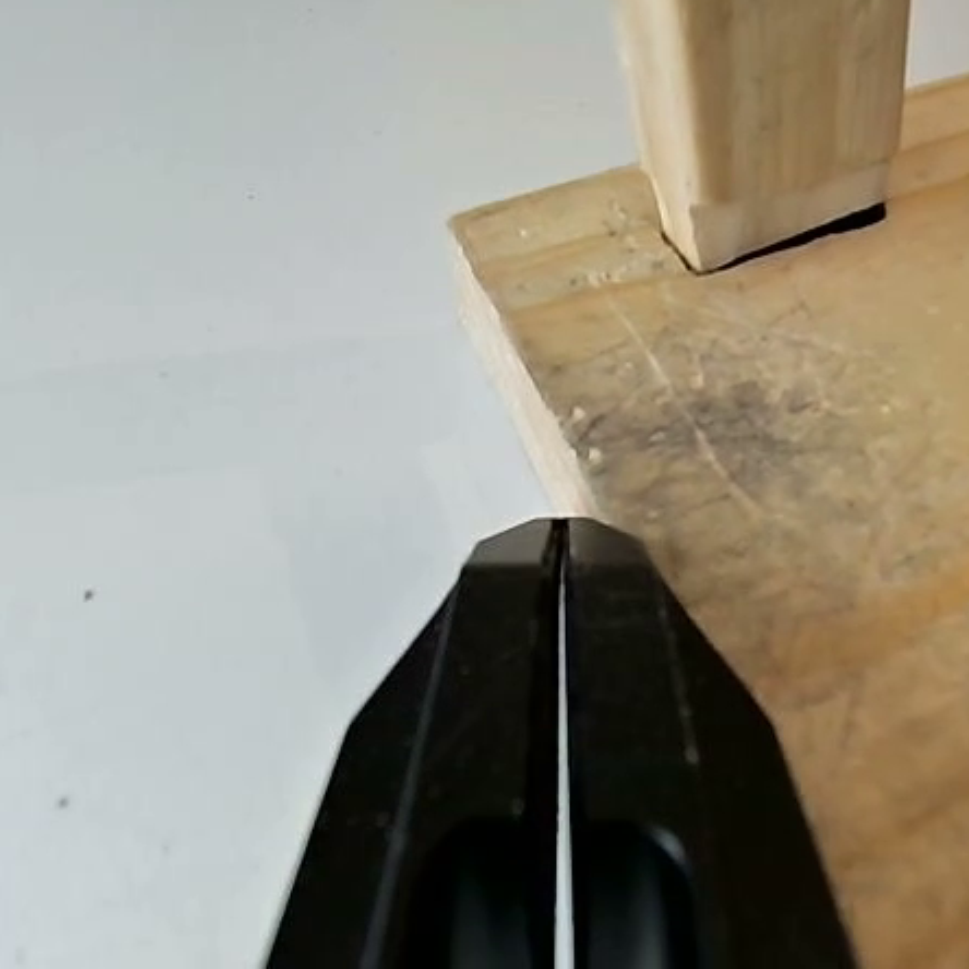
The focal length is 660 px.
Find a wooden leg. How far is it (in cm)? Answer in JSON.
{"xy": [764, 29], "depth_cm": 10.7}
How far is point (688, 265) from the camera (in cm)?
13.1
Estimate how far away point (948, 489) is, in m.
0.103
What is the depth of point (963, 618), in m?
0.091
